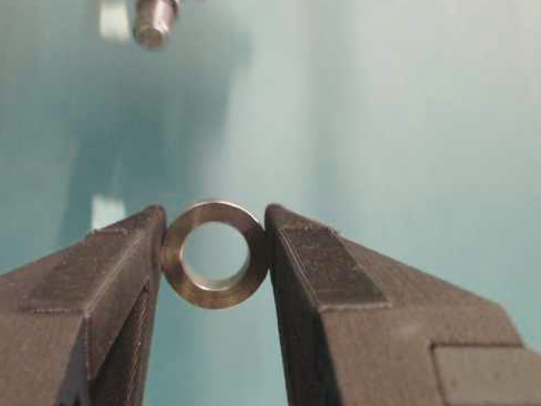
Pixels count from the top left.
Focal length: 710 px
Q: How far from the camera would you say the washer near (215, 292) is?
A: It's 16.0 centimeters away.
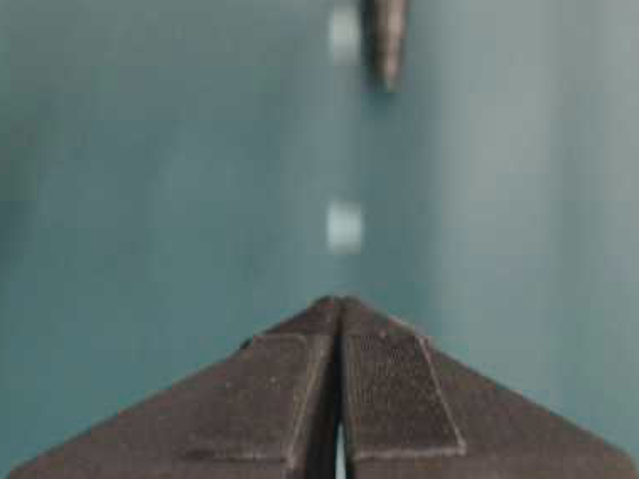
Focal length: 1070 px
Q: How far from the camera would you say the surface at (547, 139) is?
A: It's 39.6 centimeters away.
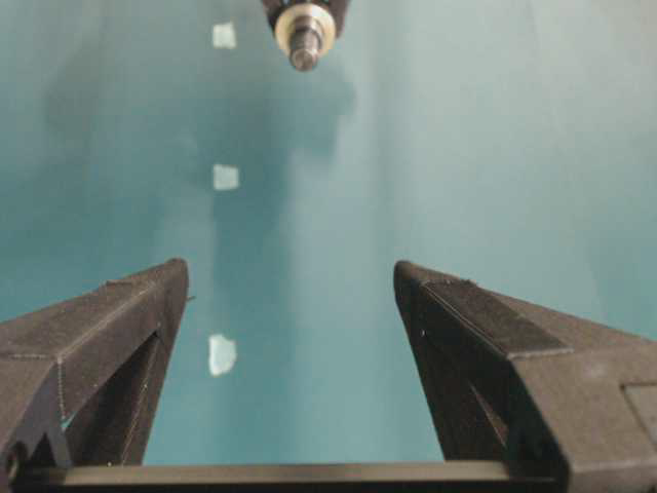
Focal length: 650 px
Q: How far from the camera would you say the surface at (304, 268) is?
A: It's 31.1 centimeters away.
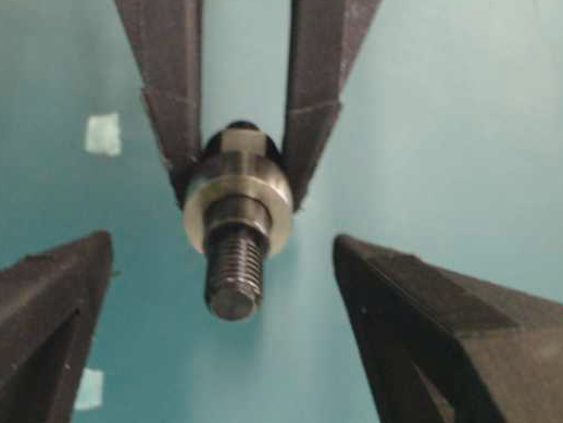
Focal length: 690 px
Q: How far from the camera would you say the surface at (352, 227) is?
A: It's 24.5 centimeters away.
